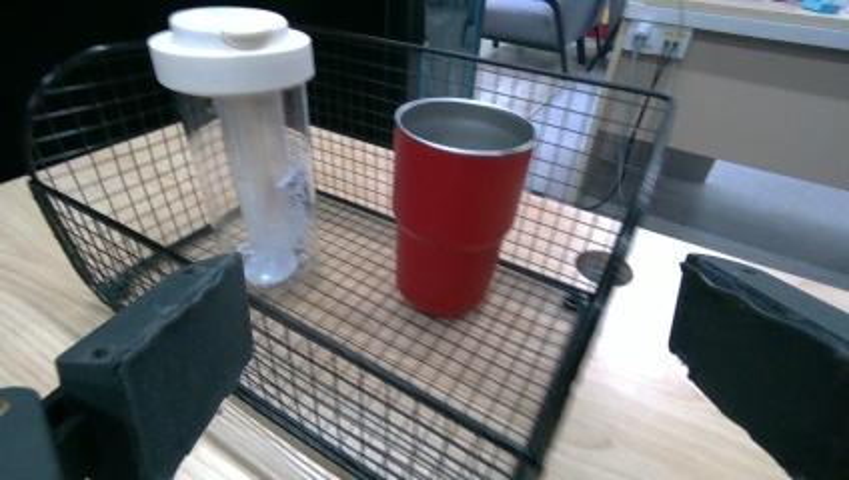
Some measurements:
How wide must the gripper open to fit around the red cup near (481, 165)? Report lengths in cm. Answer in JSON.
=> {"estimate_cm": 7.4}
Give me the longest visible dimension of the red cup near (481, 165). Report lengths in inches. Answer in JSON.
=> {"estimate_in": 5.8}
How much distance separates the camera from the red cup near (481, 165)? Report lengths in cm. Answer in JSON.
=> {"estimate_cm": 22.7}
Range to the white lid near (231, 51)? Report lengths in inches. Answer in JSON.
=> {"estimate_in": 8.5}
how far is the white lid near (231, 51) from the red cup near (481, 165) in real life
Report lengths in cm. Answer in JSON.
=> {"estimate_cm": 13.9}
